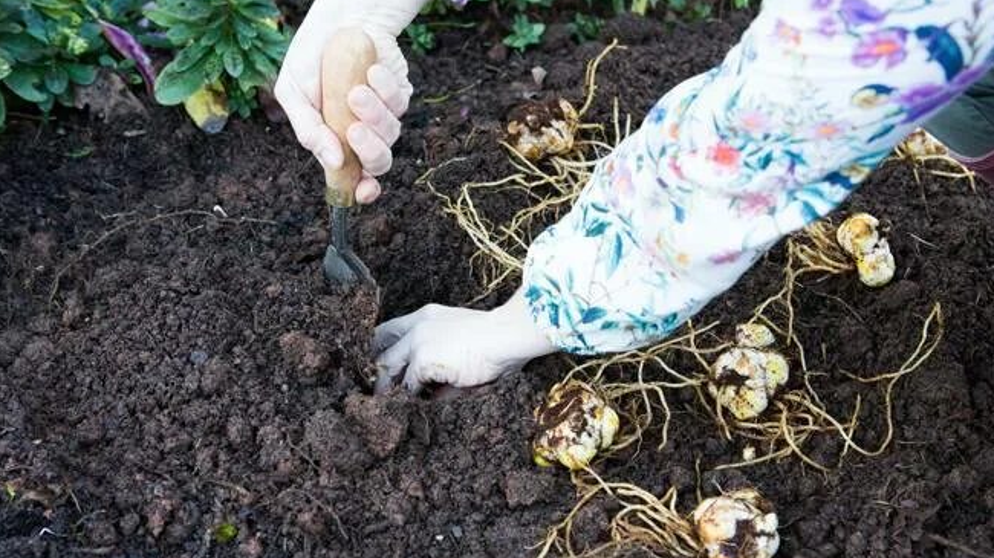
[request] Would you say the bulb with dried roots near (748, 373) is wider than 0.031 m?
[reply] yep
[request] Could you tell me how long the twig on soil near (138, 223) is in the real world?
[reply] 0.17 m
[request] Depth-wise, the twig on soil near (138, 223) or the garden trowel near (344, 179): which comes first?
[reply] the garden trowel
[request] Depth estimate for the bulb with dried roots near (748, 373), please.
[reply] 1.33 m
